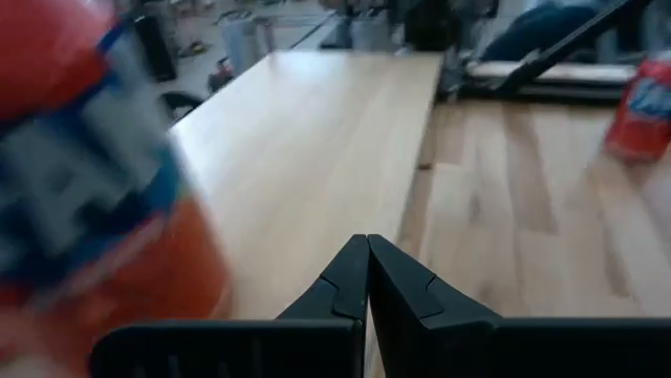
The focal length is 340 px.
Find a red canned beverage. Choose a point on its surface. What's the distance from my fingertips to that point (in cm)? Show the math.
Where the fingertips would meet: at (369, 251), depth ≈ 11.0 cm
Red canned beverage: at (640, 132), depth ≈ 39.9 cm
Forward = object depth - fingertip depth = 39.9 - 11.0 = 28.9 cm
Right of the fingertips ≈ 34.9 cm
Down from the fingertips ≈ -8.9 cm
Total distance = √(forward² + right² + down²) = √(28.9² + 34.9² + (-8.9)²) = 46.2 cm
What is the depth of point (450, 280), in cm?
31.5
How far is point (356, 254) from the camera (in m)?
0.09
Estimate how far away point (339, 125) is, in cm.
25.7
